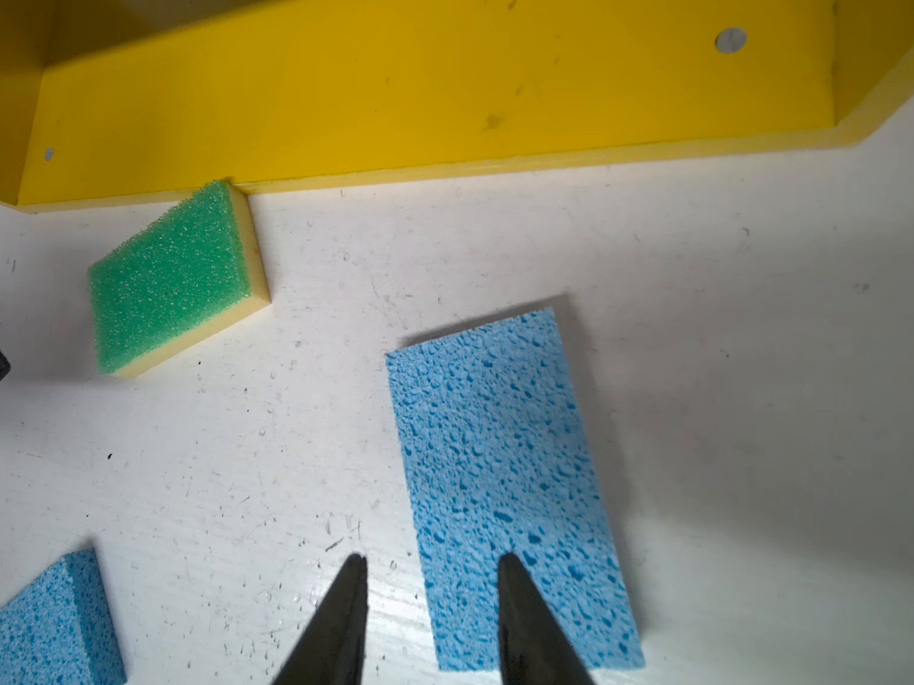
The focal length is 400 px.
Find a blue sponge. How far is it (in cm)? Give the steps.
Pixel: (490, 430)
Endpoints: (417, 531), (596, 487)
Span in the image = sqrt((596 - 417)^2 + (531 - 487)^2) = 184 px
True span ≈ 7.2 cm
Distance from the camera = focal length * true span / span in the image = 400 * 7.2 / 184 = 15.7 cm
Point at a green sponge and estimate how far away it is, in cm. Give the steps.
Pixel: (181, 279)
Endpoints: (144, 230), (203, 339)
Span in the image = sqrt((203 - 144)^2 + (339 - 230)^2) = 124 px
True span ≈ 7.3 cm
Distance from the camera = focal length * true span / span in the image = 400 * 7.3 / 124 = 23.5 cm
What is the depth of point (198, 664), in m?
0.211
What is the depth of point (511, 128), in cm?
17.4
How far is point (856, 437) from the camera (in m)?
0.132
